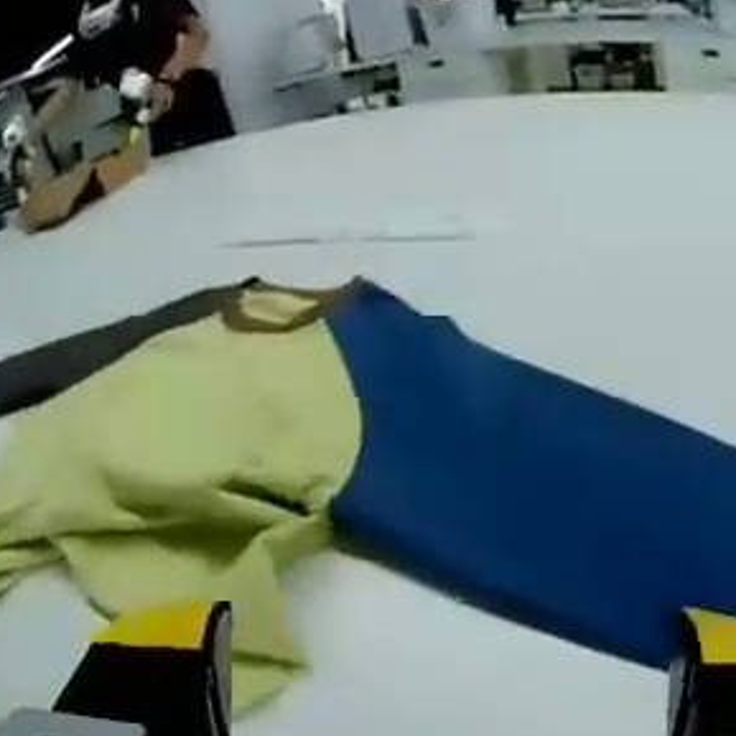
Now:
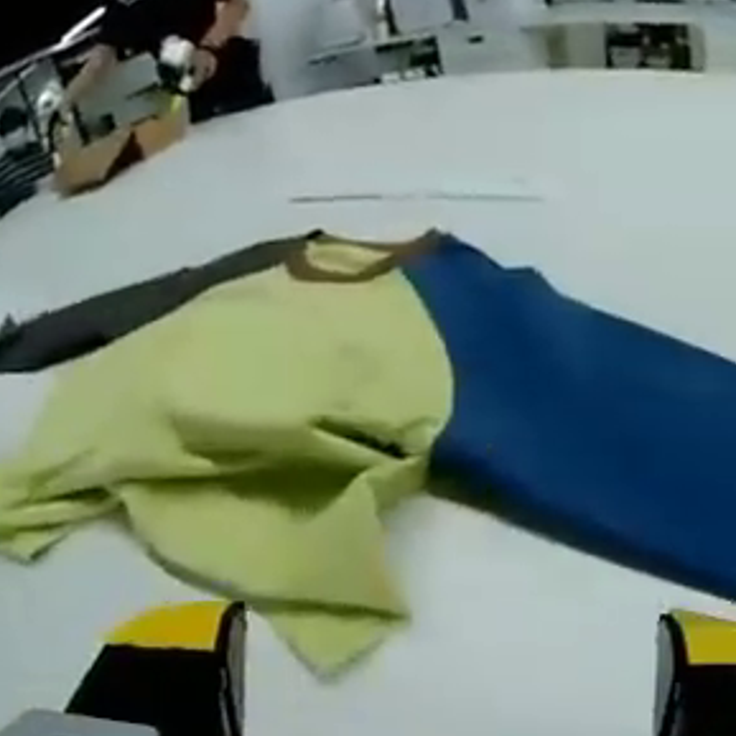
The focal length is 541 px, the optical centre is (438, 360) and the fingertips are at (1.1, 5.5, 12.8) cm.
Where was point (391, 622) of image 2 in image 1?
[292, 671]
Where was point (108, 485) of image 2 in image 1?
[50, 536]
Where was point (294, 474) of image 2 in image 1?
[212, 529]
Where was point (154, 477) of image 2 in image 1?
[88, 530]
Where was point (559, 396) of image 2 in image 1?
[461, 448]
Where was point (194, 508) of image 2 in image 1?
[128, 558]
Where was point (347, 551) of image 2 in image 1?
[254, 604]
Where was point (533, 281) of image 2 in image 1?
[448, 328]
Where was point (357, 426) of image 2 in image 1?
[265, 484]
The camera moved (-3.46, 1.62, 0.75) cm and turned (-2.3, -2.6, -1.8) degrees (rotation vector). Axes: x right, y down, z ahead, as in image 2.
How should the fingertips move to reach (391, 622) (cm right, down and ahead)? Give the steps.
Same point in image 1: (292, 671)
Lens distortion: too large to triangulate
Depth ≈ 17.9 cm
Right of the camera ≈ -1.7 cm
Down from the camera ≈ 9.5 cm
From the fingertips = (right, down, depth) − fingertips = (-1.7, 9.5, 17.9) − (1.1, 5.5, 12.8) = (-2.8, 4.0, 5.1) cm
Would closing now pinch that exact spot? no
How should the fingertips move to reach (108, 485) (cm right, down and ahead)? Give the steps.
Same point in image 1: (50, 536)
Lens distortion: too large to triangulate
Depth ≈ 23.4 cm
Right of the camera ≈ -16.9 cm
Down from the camera ≈ 6.4 cm
From the fingertips = (right, down, depth) − fingertips = (-16.9, 6.4, 23.4) − (1.1, 5.5, 12.8) = (-18.0, 0.9, 10.6) cm
Would closing now pinch that exact spot? no
